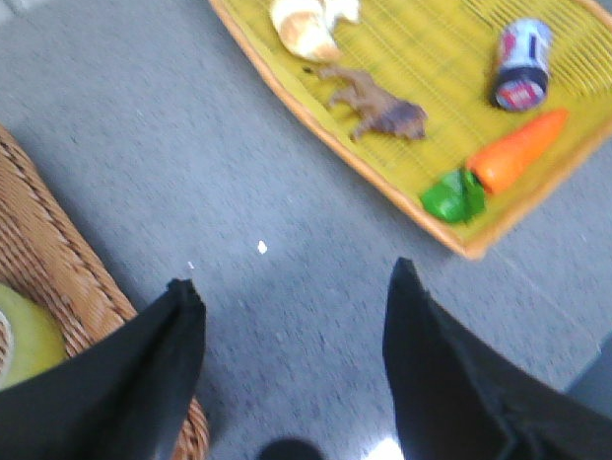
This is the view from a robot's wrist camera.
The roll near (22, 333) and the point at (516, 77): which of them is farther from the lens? point at (516, 77)
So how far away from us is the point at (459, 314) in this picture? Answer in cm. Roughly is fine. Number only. 40
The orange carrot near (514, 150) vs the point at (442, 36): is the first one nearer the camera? yes
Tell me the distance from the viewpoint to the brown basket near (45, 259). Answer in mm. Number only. 379
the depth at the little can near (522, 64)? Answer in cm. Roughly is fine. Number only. 43
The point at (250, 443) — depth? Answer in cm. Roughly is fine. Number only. 36
